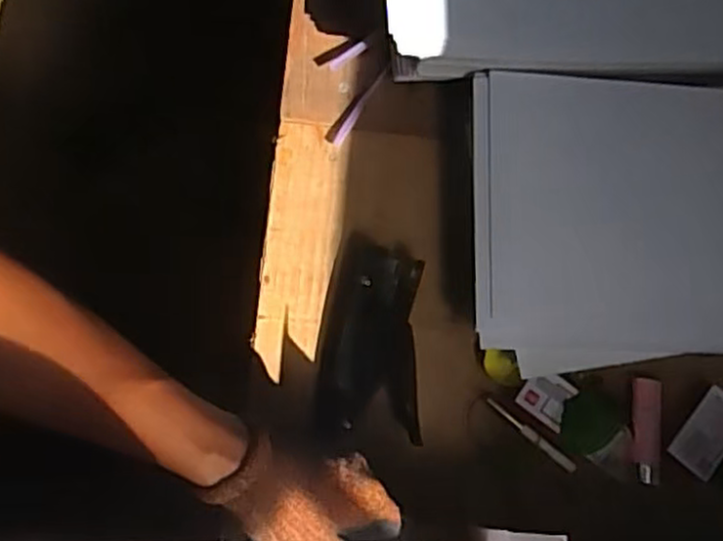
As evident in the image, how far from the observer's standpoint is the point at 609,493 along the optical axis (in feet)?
1.80

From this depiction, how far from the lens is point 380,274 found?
56.4cm

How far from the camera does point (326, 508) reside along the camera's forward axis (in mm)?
410

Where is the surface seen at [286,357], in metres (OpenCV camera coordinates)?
(-0.059, 0.069, 0.572)

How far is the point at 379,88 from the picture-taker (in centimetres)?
62.8

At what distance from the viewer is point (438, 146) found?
2.036 ft

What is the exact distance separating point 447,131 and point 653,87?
176mm

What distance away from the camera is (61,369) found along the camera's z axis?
0.38 meters

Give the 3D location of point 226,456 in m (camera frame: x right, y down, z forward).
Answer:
(-0.074, 0.102, 0.396)

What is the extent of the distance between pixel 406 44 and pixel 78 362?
339mm

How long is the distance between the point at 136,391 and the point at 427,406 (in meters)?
0.26

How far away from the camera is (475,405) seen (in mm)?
568

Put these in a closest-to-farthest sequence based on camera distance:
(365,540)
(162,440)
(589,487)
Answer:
1. (162,440)
2. (365,540)
3. (589,487)

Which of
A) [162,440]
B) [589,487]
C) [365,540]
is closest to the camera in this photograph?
[162,440]

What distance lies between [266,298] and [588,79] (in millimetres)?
325

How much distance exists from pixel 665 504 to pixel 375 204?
1.075ft

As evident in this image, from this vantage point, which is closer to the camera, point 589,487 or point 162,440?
point 162,440

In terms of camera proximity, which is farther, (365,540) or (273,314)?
(273,314)

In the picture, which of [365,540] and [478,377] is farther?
[478,377]

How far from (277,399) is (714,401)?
13.45 inches

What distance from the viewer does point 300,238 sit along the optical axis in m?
0.59

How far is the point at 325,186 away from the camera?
0.61 meters

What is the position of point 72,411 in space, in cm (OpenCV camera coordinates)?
(-15.2, 7.4, 38.4)
